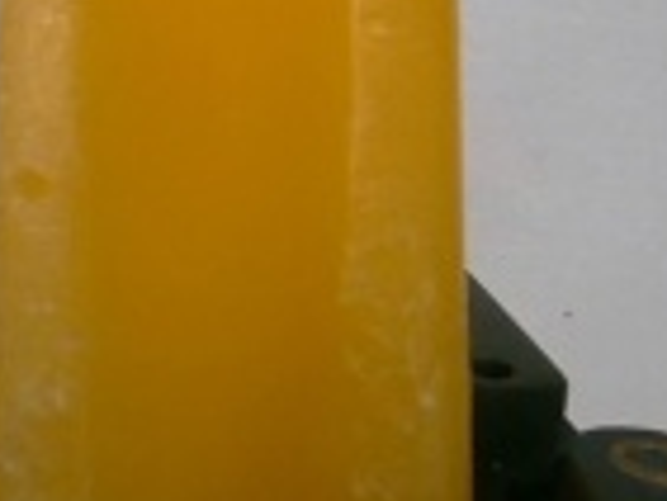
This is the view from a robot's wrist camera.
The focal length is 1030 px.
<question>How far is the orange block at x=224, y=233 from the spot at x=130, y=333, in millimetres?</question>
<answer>10 mm.</answer>
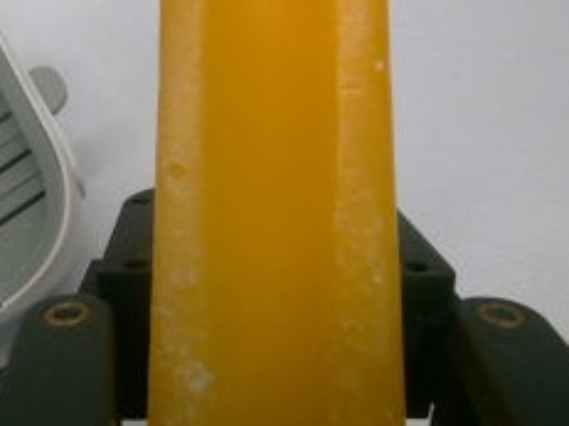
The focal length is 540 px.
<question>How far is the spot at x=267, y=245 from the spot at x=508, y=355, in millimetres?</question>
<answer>34 mm.</answer>
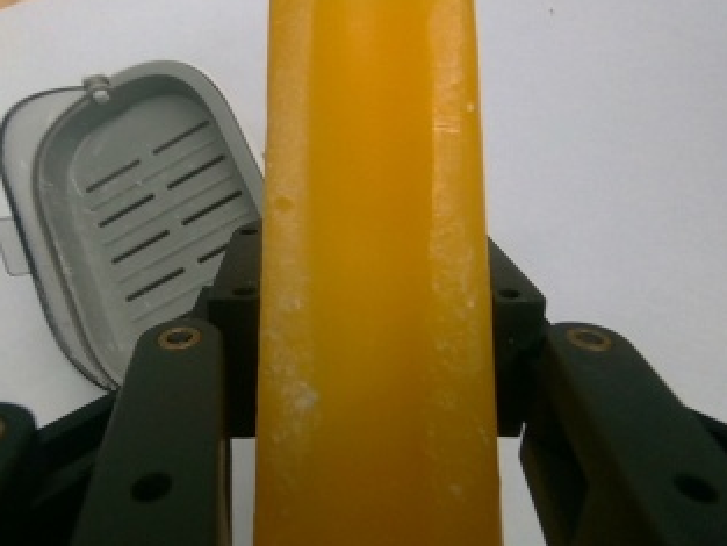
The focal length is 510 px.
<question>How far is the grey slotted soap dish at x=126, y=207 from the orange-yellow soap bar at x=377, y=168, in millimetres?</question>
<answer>149 mm.</answer>
